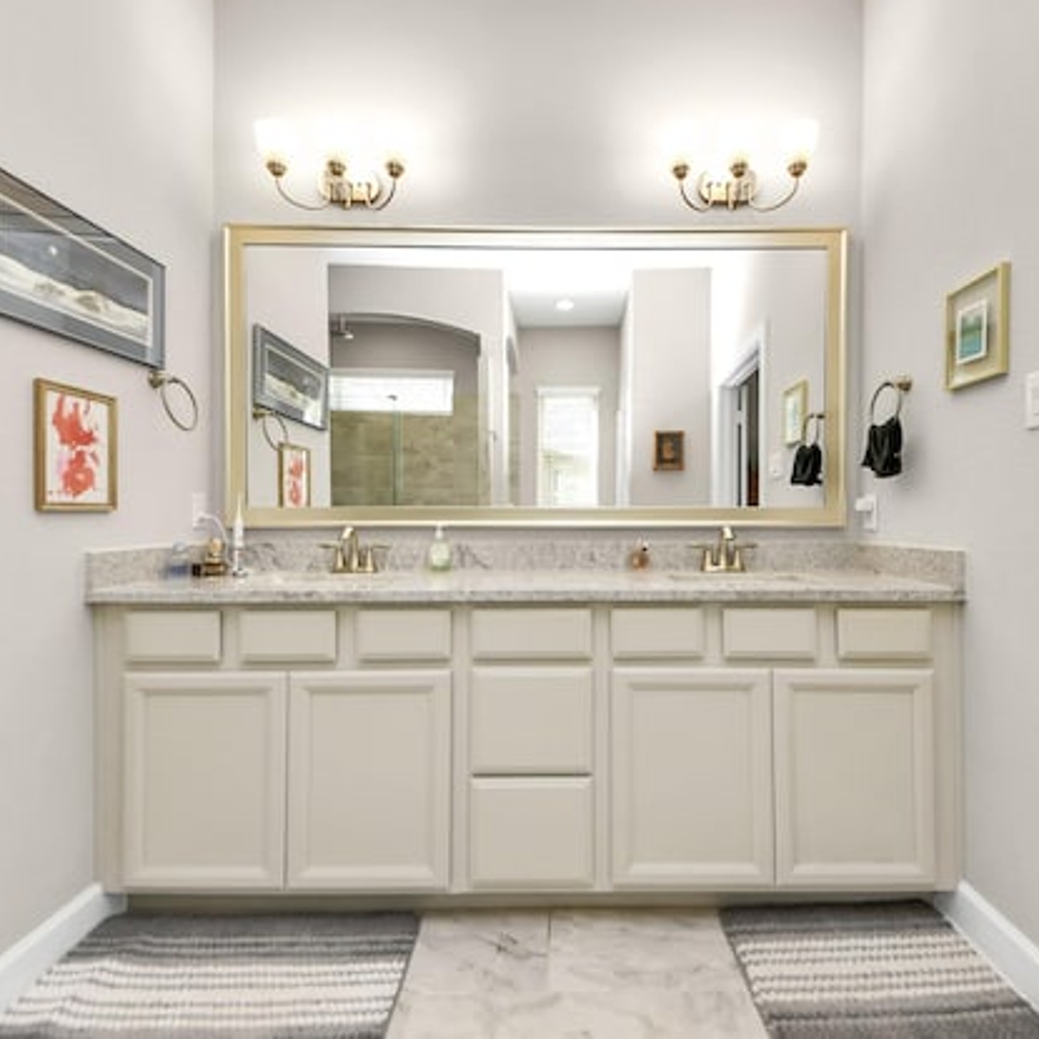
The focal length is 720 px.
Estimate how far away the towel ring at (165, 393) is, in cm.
217.8
